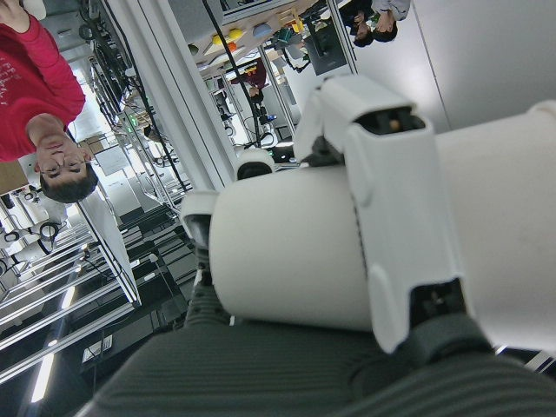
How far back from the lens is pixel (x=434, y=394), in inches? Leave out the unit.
3
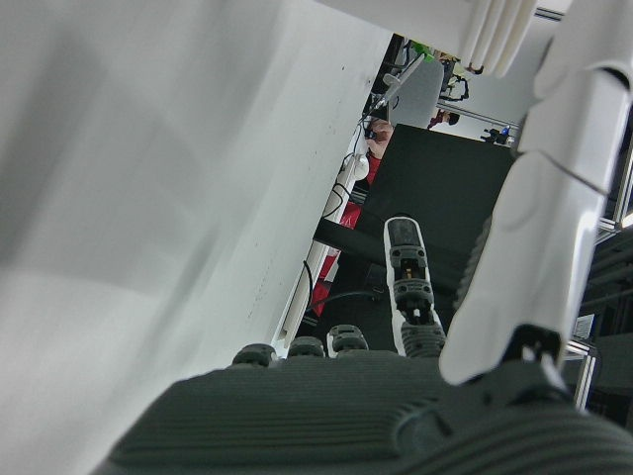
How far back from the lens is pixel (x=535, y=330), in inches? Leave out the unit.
3
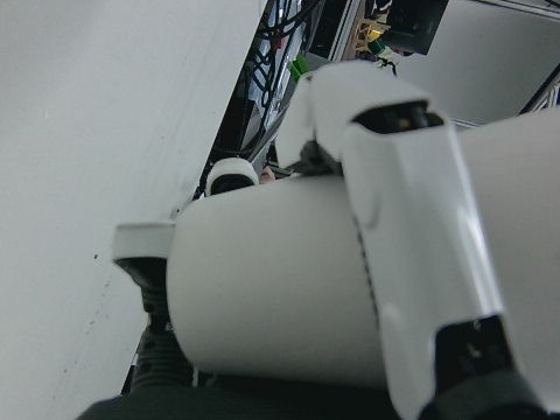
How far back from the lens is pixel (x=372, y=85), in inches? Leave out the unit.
3
